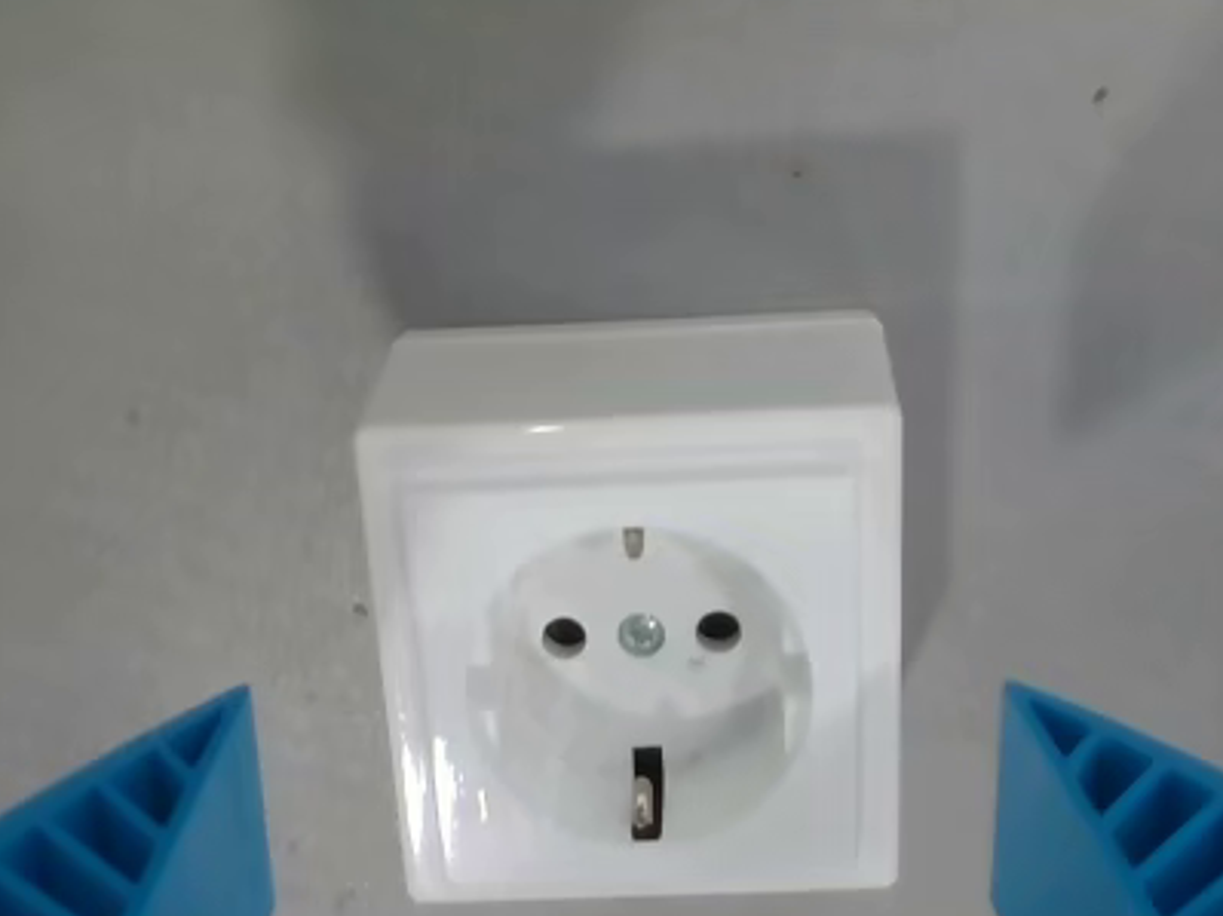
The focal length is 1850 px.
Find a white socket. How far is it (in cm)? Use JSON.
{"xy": [636, 519], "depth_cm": 20.4}
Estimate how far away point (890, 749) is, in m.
0.217
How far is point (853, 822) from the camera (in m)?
0.222
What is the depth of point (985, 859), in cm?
27.8
